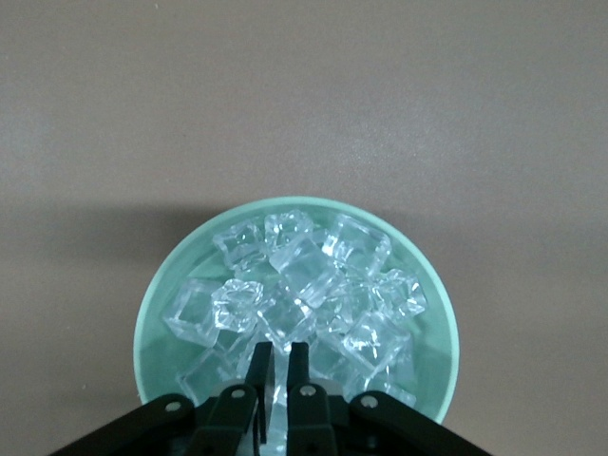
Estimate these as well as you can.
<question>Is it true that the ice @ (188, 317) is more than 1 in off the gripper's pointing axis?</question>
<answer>Yes</answer>
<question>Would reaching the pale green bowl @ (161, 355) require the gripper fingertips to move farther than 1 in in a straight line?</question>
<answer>Yes</answer>
